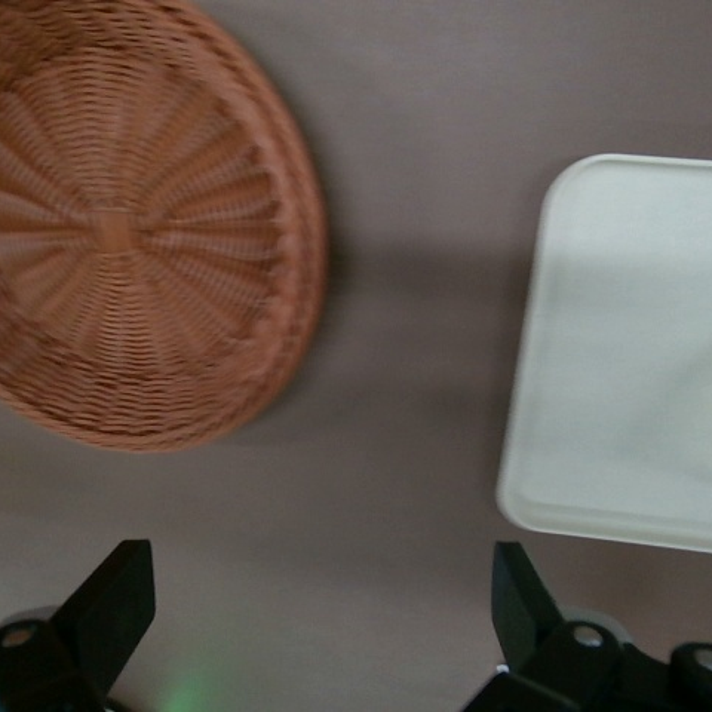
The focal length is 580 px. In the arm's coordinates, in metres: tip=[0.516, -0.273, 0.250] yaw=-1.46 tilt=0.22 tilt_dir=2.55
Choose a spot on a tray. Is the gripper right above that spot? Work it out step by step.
Tray: pixel (634, 341)
Where the gripper would land: (402, 321)
Gap right in the picture ≈ 0.153 m
Gap up in the picture ≈ -0.009 m
Picture right, in the arm's axes = (cos(yaw), sin(yaw)) = (cos(-1.46), sin(-1.46)) = (0.111, -0.994)
Picture up, in the arm's axes = (-sin(yaw), cos(yaw)) = (0.994, 0.111)
Move = gap right · picture right + gap up · picture up = 0.153 · (0.111, -0.994) + (-0.009) · (0.994, 0.111) = (0.008, -0.153) m
New position = tip + move = (0.516, -0.273) + (0.008, -0.153) = (0.524, -0.426) m
Distance to move = √(0.008² + (-0.153)²) = 0.153 m
Lined up (within 0.02 m)? 0.153 ≥ 0.02, so no
